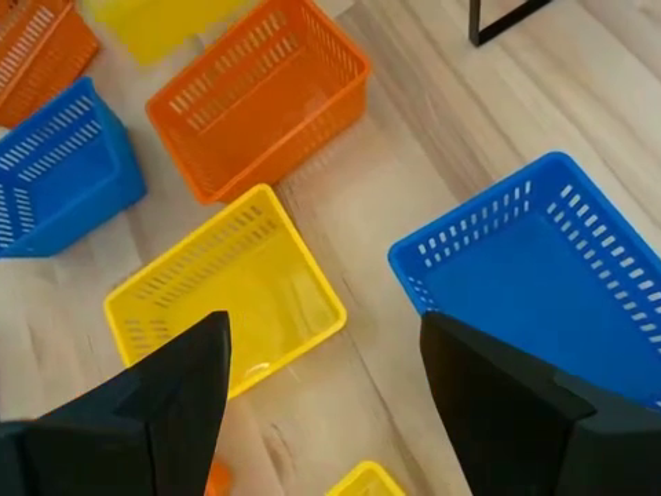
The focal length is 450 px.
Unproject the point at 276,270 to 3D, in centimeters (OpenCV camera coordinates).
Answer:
(-4.3, 1.8, 34.6)

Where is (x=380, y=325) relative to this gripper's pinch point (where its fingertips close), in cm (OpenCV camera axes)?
(3.4, 3.6, 21.0)

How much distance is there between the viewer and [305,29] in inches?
14.30

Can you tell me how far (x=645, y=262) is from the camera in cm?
24.0

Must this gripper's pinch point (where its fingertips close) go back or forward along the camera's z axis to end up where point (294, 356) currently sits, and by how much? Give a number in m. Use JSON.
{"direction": "forward", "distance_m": 0.162}

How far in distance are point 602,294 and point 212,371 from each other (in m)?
0.28

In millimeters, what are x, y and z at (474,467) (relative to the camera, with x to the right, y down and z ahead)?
(27, 41, 86)

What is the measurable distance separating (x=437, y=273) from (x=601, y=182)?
0.12 m

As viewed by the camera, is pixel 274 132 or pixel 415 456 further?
pixel 274 132

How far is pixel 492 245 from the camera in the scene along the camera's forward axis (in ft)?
1.01

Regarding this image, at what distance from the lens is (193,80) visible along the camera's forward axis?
0.35 metres

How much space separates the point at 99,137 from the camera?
427mm

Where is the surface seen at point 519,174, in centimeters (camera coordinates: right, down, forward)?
(10.5, -4.1, 26.1)

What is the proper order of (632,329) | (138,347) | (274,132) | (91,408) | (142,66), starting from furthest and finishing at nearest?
(142,66), (274,132), (138,347), (632,329), (91,408)

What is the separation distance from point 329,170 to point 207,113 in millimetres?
123

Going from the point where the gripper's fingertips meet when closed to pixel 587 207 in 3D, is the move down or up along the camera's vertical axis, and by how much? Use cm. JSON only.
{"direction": "up", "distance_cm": 4.2}

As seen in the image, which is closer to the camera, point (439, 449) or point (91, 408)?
point (91, 408)

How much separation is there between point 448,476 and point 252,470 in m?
0.14

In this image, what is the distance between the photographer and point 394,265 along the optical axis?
26.7 centimetres

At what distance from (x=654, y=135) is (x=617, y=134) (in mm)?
20

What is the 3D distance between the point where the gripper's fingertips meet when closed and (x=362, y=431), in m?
0.22

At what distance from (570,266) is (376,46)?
0.22m

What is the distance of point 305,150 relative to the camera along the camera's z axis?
347 mm

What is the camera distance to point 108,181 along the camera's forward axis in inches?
13.81

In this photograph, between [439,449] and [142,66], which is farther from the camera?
[142,66]

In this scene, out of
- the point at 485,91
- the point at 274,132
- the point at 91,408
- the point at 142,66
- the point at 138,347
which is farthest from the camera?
the point at 142,66

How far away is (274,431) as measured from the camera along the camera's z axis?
12.61 inches
